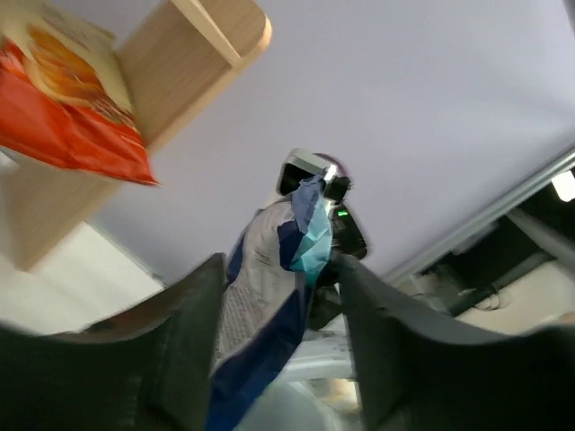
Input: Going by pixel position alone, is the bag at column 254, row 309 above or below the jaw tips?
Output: below
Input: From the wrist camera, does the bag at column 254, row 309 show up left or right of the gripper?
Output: left
